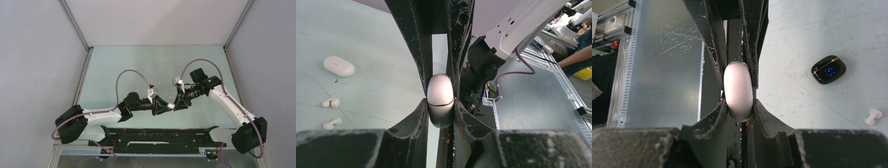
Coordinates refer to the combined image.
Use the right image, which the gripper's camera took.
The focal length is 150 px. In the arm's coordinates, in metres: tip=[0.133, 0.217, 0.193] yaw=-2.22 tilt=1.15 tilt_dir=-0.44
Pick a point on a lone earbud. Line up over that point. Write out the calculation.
Lone earbud: at (873, 116)
Where the gripper would land: (779, 110)
Offset right in the picture ≈ 0.149 m
Offset up in the picture ≈ -0.015 m
Picture right, in the arm's axes = (cos(yaw), sin(yaw)) = (cos(-2.22), sin(-2.22)) = (-0.605, -0.797)
Picture up, in the arm's axes = (-sin(yaw), cos(yaw)) = (0.797, -0.605)
Move = offset right × picture right + offset up × picture up = 0.149 × (-0.605, -0.797) + (-0.015) × (0.797, -0.605) = (-0.102, -0.110) m
Goal = tip + move = (0.133, 0.217) + (-0.102, -0.110) = (0.031, 0.107) m
Distance to move = √((-0.102)² + (-0.110)²) = 0.150 m
Already lined up (within 0.02 m)? 0.150 ≥ 0.02, so no
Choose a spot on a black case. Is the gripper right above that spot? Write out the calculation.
Black case: at (828, 69)
Where the gripper would land: (779, 110)
Offset right in the picture ≈ 0.098 m
Offset up in the picture ≈ 0.067 m
Picture right, in the arm's axes = (cos(yaw), sin(yaw)) = (cos(-2.22), sin(-2.22)) = (-0.605, -0.797)
Picture up, in the arm's axes = (-sin(yaw), cos(yaw)) = (0.797, -0.605)
Move = offset right × picture right + offset up × picture up = 0.098 × (-0.605, -0.797) + 0.067 × (0.797, -0.605) = (-0.006, -0.119) m
Goal = tip + move = (0.133, 0.217) + (-0.006, -0.119) = (0.127, 0.098) m
Distance to move = √((-0.006)² + (-0.119)²) = 0.119 m
Lined up (within 0.02 m)? 0.119 ≥ 0.02, so no
